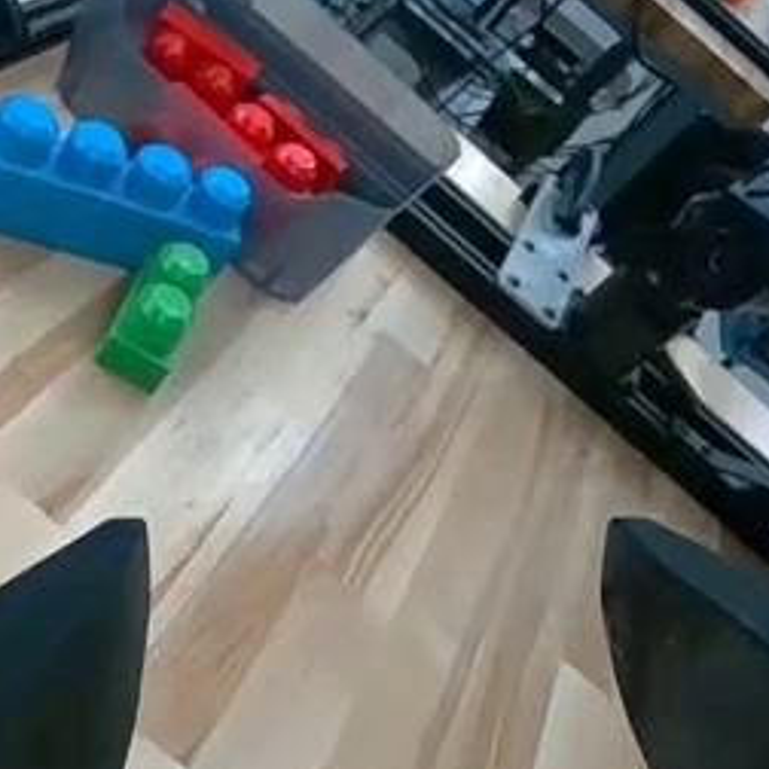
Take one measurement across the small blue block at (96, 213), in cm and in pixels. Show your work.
True span ~ 6.1 cm
Edge pixels: (83, 258), (120, 132)
Apparent span = sqrt((120 - 83)**2 + (258 - 132)**2) = 131 px
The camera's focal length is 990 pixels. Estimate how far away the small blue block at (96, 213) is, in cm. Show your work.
Distance = focal length * true span / apparent span = 990 * 6.1 / 131 = 46.1 cm
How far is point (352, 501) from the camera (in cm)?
46.8
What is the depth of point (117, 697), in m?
0.09
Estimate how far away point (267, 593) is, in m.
0.41
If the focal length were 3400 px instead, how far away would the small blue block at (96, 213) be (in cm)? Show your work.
Distance = focal length * true span / apparent span = 3400 * 6.1 / 131 = 158.3 cm
